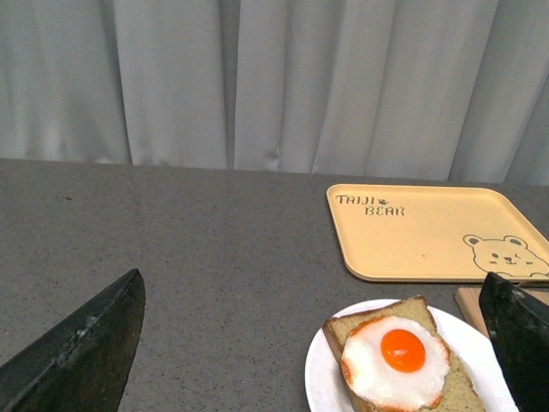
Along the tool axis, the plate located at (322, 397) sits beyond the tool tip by 141 millimeters.
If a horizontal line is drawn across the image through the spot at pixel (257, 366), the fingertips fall above it.
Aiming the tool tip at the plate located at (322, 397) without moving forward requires 35 millimeters right and 242 millimeters down.
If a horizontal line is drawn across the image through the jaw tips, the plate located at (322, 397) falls below it.
